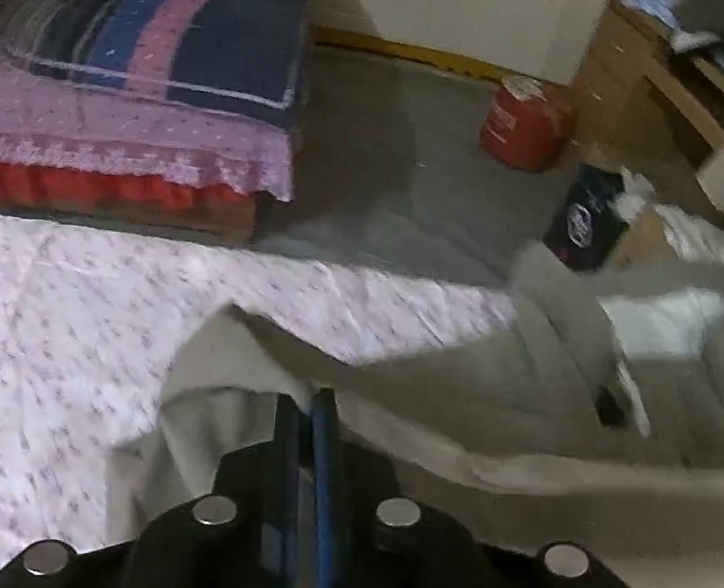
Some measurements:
> Pick the farther one: the spot at column 65, row 75 or the spot at column 647, row 18.
spot at column 647, row 18
> Pick the farther one: the spot at column 192, row 532 or the spot at column 205, row 306.
spot at column 205, row 306
> Pick the farther one: the spot at column 28, row 23 or the spot at column 372, row 213.
spot at column 372, row 213
> what's the real distance the spot at column 65, row 75 to the spot at column 440, row 165
I need it in inches. Number only.
48.2
> What's the depth of the spot at column 440, row 165 in this frame? I need it in inches. Number only.
69.8
> How much distance lies between the spot at column 205, row 306 and the spot at column 647, row 18, point to point? I need it in inches. Number only.
65.8
> How far does the spot at column 372, row 213 sit from the spot at column 192, row 532? I need it in inches. Number only.
57.9
